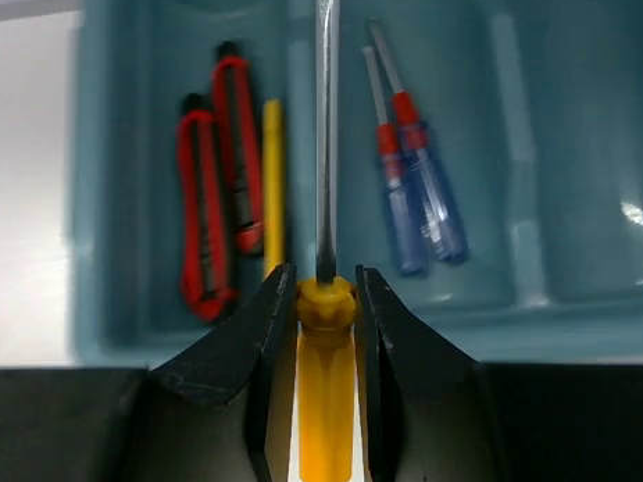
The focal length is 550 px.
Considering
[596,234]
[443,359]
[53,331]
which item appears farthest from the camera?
[53,331]

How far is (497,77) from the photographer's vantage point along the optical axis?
1.033 feet

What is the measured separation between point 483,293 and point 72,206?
253mm

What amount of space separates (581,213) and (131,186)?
28.6 cm

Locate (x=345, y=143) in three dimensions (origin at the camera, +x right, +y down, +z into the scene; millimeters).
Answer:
(16, -67, 370)

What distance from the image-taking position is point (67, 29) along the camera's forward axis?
0.439m

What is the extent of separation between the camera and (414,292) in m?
0.359

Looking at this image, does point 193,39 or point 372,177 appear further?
point 193,39

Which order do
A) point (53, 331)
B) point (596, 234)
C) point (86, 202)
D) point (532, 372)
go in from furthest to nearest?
point (53, 331) > point (596, 234) > point (86, 202) > point (532, 372)

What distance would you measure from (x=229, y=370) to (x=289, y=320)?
3.2 cm

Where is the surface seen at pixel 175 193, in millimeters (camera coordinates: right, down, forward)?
(-100, -33, 374)

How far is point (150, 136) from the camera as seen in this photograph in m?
0.363

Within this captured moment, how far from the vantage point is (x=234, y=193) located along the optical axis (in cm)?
37.3

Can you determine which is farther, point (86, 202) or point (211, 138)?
point (211, 138)

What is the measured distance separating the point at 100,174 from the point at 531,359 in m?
0.254

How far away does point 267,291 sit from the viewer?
12.3 cm

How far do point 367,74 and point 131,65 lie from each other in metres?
0.161

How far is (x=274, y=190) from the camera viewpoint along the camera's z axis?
0.362 metres

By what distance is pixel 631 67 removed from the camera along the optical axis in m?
0.354

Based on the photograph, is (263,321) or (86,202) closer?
(263,321)

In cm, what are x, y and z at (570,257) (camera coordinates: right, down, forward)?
(15.8, 1.0, 34.6)

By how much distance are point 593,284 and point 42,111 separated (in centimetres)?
42.4

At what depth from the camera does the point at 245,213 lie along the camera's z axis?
0.369 m
